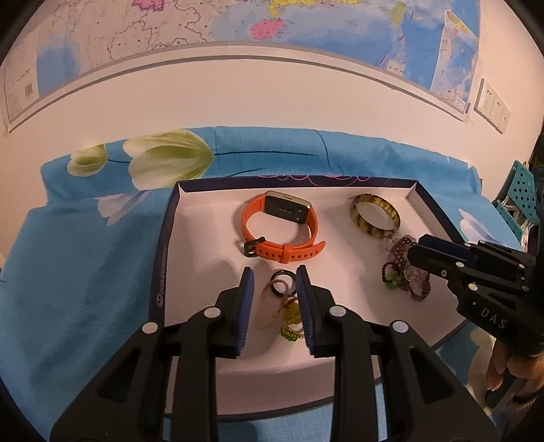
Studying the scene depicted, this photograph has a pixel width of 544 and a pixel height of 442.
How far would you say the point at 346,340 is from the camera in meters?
0.061

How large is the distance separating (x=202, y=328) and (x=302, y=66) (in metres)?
0.271

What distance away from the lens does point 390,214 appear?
219 mm

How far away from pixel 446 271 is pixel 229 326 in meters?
0.145

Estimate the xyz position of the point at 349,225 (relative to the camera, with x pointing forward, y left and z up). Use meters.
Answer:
(0.202, -0.076, -0.006)

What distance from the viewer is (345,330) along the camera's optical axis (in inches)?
2.59

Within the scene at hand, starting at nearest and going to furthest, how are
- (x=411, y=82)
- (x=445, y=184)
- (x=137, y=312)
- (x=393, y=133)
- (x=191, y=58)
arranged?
(x=137, y=312) → (x=191, y=58) → (x=411, y=82) → (x=393, y=133) → (x=445, y=184)

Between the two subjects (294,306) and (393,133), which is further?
(393,133)

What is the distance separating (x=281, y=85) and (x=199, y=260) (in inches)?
8.54

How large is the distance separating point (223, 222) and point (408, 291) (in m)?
0.183

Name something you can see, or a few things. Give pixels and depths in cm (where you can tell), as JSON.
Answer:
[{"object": "black ring", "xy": [282, 287]}, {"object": "blue flowered cloth", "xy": [85, 272]}, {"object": "orange watch", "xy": [282, 227], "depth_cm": 19.0}, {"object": "tortoiseshell bangle", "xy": [374, 216]}, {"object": "map", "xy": [237, 27]}, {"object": "white tray", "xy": [203, 245], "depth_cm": 16.8}]

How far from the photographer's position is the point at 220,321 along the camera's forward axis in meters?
0.076

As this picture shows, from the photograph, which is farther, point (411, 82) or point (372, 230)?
point (411, 82)

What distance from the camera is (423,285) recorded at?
0.507 ft

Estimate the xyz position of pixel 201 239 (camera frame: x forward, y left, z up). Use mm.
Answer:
(171, 62, -17)

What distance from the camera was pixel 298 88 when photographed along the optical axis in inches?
8.84

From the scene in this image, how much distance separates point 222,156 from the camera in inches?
9.78

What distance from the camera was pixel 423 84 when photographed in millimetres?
219
